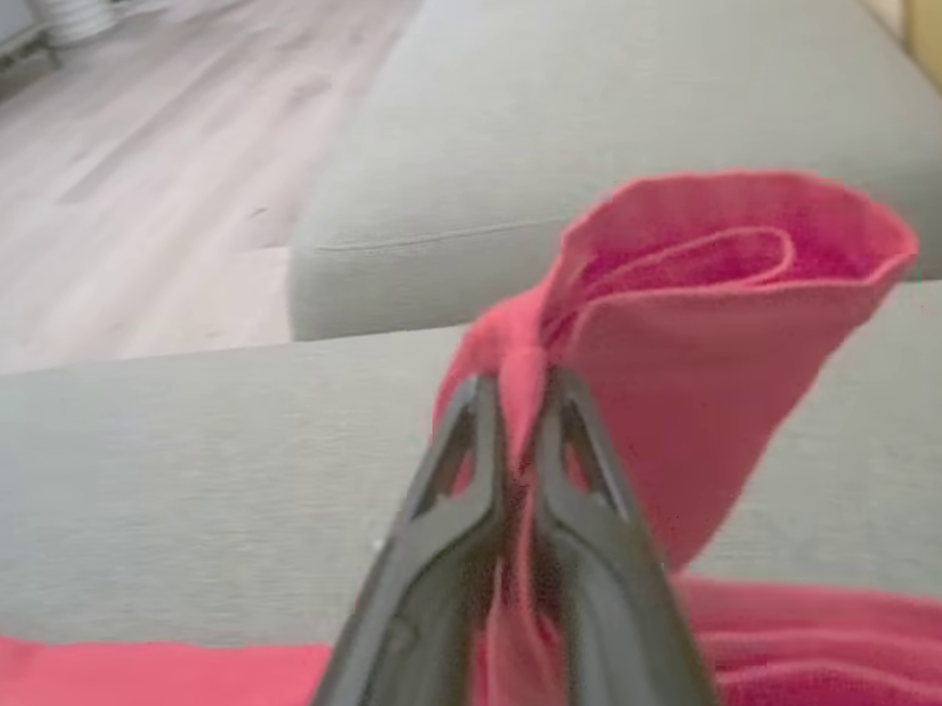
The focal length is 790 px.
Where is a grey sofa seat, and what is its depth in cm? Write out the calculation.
Location: (634, 44)
Opposite edges: (347, 129), (921, 73)
Size in the image = sqrt((921 - 347)^2 + (129 - 73)^2) = 577 px
Real size: about 51.1 cm
Distance from the camera = focal length * real size / size in the image = 790 * 51.1 / 577 = 70.0 cm
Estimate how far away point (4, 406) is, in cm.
46.2
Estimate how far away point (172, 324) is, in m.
1.243
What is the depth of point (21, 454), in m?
0.409
